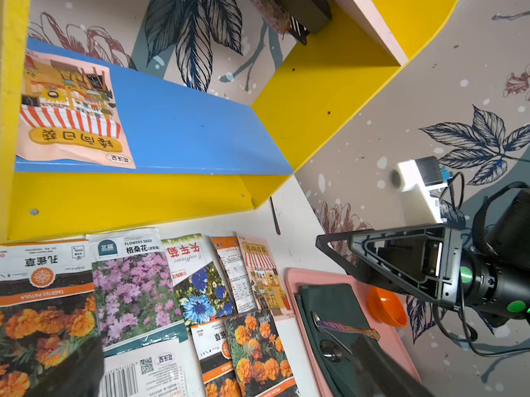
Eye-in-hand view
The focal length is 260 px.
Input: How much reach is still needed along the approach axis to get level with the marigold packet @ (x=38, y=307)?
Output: 14.8 cm.
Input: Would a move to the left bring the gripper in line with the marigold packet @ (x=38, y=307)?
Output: yep
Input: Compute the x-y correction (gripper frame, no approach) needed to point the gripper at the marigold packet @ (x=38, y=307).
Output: Left by 21.6 cm / down by 14.7 cm.
